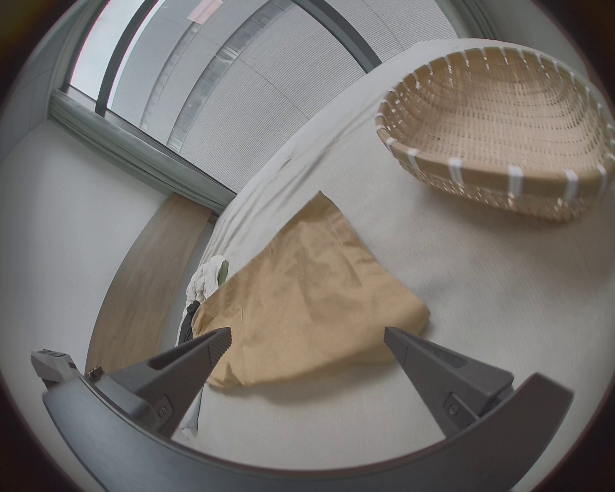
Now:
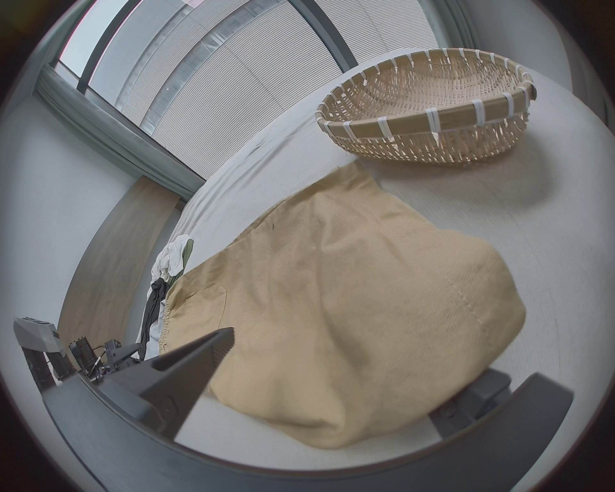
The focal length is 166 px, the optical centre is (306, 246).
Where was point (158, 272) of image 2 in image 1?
[193, 294]
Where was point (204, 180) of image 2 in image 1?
[234, 193]
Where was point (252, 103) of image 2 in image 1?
[277, 113]
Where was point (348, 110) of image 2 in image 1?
[403, 120]
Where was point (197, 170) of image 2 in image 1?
[227, 184]
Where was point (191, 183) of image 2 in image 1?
[222, 197]
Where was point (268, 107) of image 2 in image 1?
[293, 115]
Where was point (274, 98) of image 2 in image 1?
[298, 106]
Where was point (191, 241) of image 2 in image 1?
[226, 263]
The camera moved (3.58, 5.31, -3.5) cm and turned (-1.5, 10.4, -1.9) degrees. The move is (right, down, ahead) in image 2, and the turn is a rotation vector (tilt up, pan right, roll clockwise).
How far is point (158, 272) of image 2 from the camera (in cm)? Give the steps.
Same point in image 1: (193, 294)
Lens distortion: too large to triangulate
Depth by eye ≈ 50.2 cm
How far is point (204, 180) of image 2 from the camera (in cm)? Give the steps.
Same point in image 1: (234, 193)
Lens distortion: too large to triangulate
Depth by eye ≈ 116.6 cm
